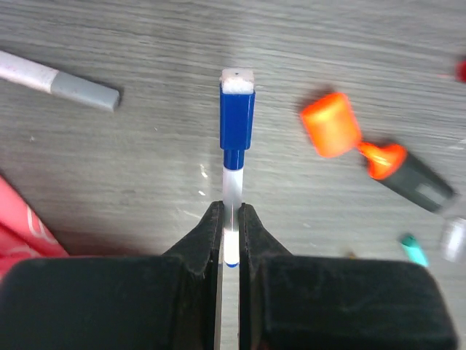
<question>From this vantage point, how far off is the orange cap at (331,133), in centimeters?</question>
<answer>Measured from the camera, the orange cap at (331,133) is 16.6 cm away.</answer>
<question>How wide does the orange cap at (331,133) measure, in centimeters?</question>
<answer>For the orange cap at (331,133), the width is 2.9 cm.</answer>
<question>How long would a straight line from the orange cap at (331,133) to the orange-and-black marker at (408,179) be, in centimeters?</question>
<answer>The distance of the orange cap at (331,133) from the orange-and-black marker at (408,179) is about 7.0 cm.</answer>
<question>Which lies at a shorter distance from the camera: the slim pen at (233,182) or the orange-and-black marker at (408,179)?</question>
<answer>The slim pen at (233,182) and the orange-and-black marker at (408,179) differ in depth, and the closer of them is the slim pen.</answer>
